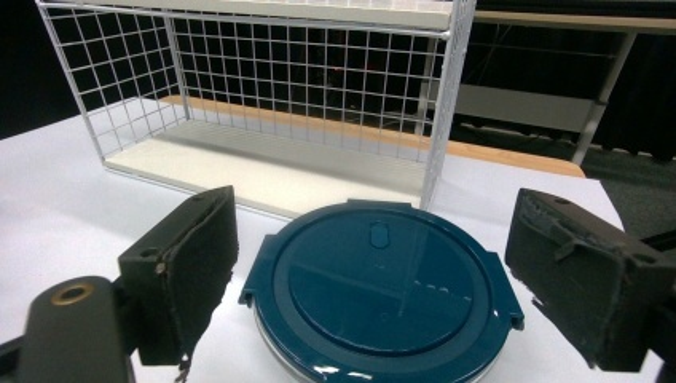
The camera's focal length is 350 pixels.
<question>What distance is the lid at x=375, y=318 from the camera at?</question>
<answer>About 17.7 cm.</answer>
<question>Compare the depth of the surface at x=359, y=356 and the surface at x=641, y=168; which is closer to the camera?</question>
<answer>The surface at x=359, y=356.</answer>
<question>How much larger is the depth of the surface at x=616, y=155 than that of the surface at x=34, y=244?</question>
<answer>About 160.8 cm.</answer>
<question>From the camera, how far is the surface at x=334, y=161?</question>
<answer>About 43.9 cm.</answer>
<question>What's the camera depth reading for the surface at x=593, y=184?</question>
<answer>About 43.6 cm.</answer>
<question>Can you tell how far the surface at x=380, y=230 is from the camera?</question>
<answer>About 23.8 cm.</answer>
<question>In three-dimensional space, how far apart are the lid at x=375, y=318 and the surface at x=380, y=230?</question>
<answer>About 7.3 cm.</answer>
